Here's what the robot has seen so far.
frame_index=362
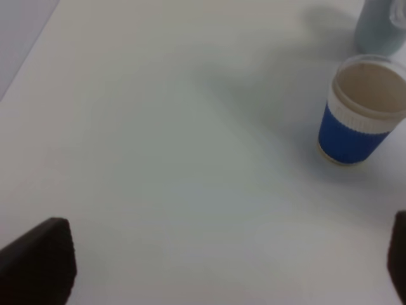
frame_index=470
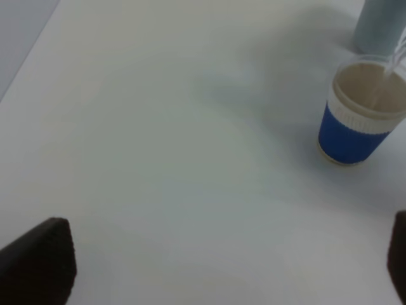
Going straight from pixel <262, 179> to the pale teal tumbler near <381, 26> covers 0.212 m.
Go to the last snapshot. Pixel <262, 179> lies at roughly 0.346 m from the camera.
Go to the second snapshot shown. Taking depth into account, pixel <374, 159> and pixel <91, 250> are 0.264 m apart.
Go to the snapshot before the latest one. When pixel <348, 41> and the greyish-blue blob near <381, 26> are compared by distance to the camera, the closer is the greyish-blue blob near <381, 26>.
